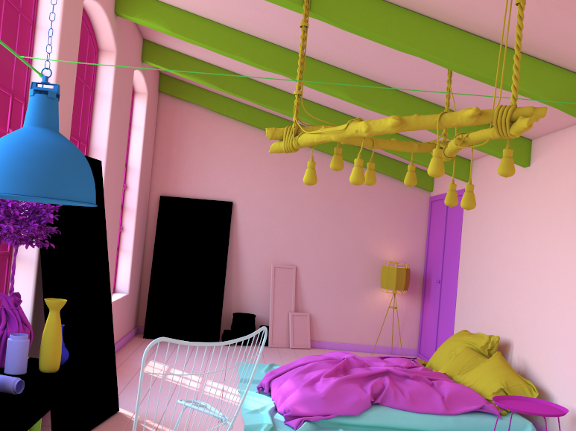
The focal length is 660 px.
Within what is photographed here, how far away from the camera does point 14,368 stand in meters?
3.35

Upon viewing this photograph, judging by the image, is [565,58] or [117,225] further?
[117,225]

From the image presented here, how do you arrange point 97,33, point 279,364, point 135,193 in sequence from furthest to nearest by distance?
point 135,193, point 279,364, point 97,33

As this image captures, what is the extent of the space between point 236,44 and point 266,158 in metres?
3.79

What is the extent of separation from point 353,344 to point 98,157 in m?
5.37

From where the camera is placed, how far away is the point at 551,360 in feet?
20.3

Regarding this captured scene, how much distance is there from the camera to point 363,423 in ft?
19.3

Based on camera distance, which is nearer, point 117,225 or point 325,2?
point 325,2

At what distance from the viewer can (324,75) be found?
273 inches

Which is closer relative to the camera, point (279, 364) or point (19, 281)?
point (19, 281)

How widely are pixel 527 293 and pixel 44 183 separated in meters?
5.52

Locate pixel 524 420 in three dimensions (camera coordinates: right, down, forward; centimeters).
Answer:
(216, 188, 608)

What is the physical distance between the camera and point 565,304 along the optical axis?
19.8ft

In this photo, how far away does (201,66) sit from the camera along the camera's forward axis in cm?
869

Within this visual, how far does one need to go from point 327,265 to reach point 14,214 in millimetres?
7437

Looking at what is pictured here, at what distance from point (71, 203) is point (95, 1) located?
363 cm

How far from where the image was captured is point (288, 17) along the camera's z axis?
601 cm

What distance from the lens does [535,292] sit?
21.8ft

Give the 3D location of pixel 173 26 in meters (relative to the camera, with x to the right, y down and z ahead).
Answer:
(-1.18, -1.96, 6.85)

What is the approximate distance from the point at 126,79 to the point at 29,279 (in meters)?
3.48

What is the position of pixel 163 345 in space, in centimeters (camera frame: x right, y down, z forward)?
(-180, 187, 948)

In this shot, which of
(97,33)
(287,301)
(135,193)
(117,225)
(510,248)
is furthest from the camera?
(287,301)

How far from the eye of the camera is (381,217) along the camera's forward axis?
1066cm
